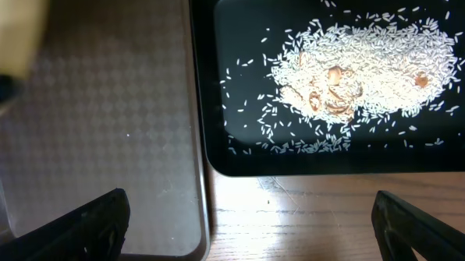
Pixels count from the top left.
Quick check: fingertips to the black tray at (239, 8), along the approach axis, how far? Answer: 8.2 in.
In the wrist view, how should the gripper be shifted to sit in line with the black tray? Answer: Left by 0.3 in, then up by 2.7 in.
